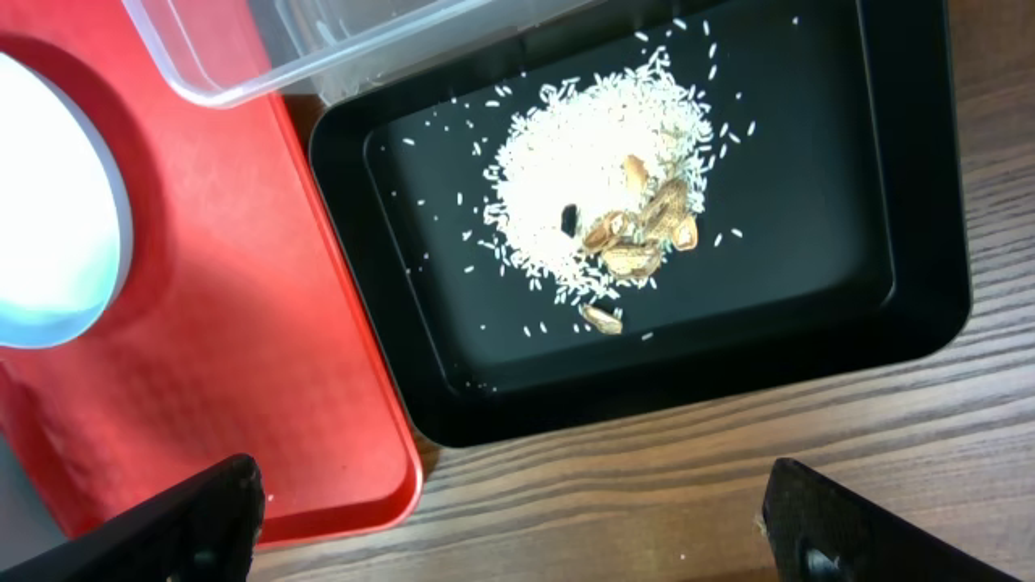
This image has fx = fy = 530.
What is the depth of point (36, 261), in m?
0.336
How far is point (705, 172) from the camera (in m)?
0.259
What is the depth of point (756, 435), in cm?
29.9
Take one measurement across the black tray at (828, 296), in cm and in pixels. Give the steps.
Actual size ≈ 27.1 cm
Edges: (350, 261), (955, 141)
Apparent size = √((955 − 350)² + (261 − 141)²) = 617 px
